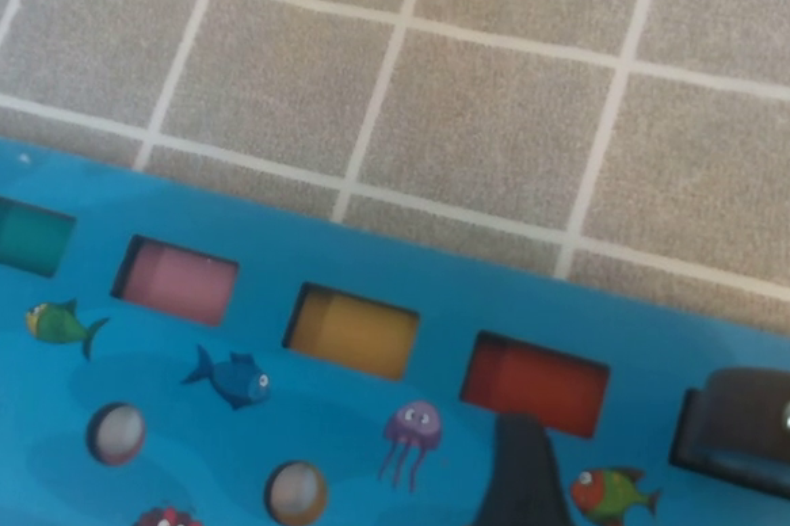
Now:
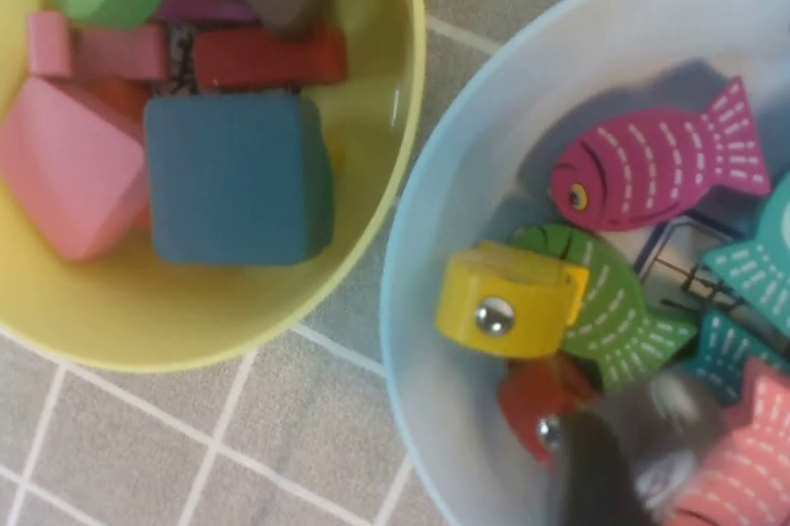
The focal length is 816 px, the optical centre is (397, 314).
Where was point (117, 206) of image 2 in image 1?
out of view
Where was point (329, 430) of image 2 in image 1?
out of view
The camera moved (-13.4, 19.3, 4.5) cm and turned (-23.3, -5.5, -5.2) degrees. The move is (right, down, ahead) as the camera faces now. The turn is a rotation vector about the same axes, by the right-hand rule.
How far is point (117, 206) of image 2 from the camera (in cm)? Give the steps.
Same point in image 1: out of view, so can't triangulate
Depth by eye ≈ 19.0 cm
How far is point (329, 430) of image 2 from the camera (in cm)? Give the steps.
Same point in image 1: out of view, so can't triangulate
Depth by eye ≈ 21.2 cm
